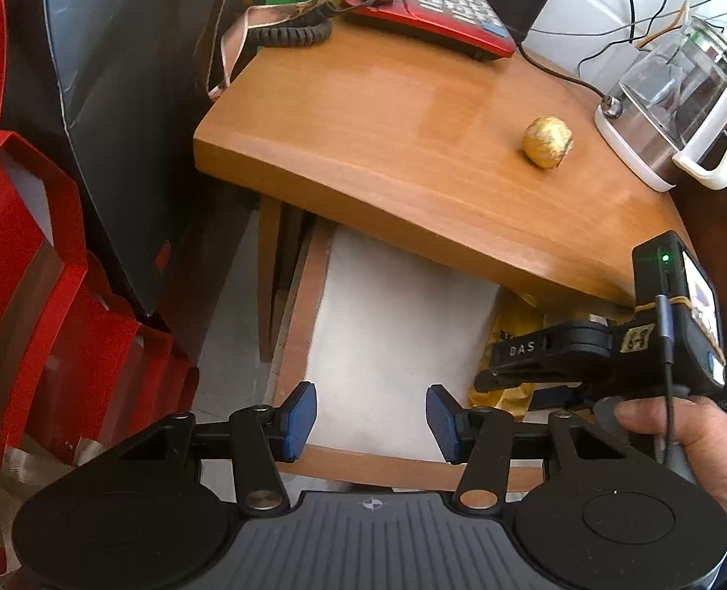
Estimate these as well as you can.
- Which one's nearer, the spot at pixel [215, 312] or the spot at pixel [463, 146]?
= spot at pixel [463, 146]
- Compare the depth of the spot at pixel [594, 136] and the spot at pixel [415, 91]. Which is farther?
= spot at pixel [594, 136]
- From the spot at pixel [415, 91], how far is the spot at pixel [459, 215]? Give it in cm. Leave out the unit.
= 11.5
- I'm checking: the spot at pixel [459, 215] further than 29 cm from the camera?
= Nope
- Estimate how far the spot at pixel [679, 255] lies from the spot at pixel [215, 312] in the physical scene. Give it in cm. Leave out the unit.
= 63.0
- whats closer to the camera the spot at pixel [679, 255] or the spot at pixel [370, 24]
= spot at pixel [679, 255]
